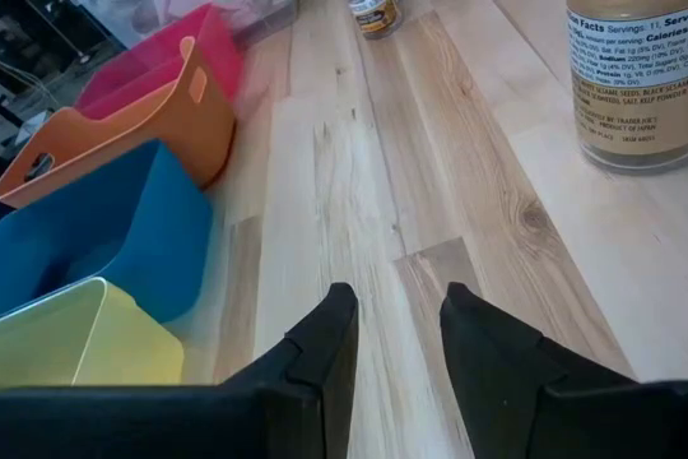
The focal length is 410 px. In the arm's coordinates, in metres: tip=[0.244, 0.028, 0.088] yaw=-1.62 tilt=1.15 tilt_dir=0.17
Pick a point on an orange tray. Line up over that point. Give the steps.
Orange tray: at (181, 115)
Going straight down, the gripper lands at: (481, 414)
Gap right in the image ≈ -0.167 m
Gap up in the image ≈ 0.226 m
Image right, in the arm's axes = (cos(yaw), sin(yaw)) = (cos(-1.62), sin(-1.62)) = (-0.049, -0.999)
Image up, in the arm's axes = (-sin(yaw), cos(yaw)) = (0.999, -0.049)
Move = gap right * image right + gap up * image up = -0.167 * (-0.049, -0.999) + 0.226 * (0.999, -0.049) = (0.234, 0.156) m
New position = tip + move = (0.244, 0.028) + (0.234, 0.156) = (0.478, 0.184) m
Length of the move = sqrt(0.234^2 + 0.156^2) = 0.281 m
Lined up to begin with (within 0.02 m)? 0.281 >= 0.02, so no
